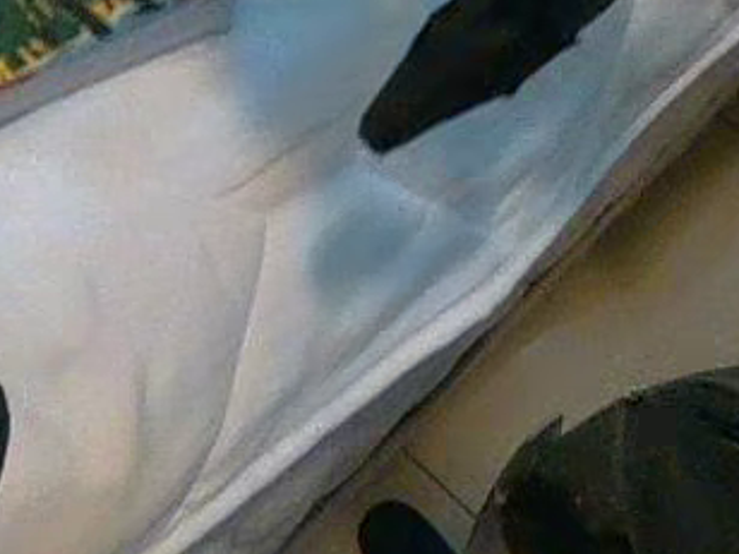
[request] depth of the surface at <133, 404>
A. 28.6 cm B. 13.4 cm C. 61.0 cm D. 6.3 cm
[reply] A
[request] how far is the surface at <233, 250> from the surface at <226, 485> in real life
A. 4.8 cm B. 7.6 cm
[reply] B
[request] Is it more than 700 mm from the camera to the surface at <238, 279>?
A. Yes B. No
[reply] B
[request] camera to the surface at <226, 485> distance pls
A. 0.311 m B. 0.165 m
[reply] A
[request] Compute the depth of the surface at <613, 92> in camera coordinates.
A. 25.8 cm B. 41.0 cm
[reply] B
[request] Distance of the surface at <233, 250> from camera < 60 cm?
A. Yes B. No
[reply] A
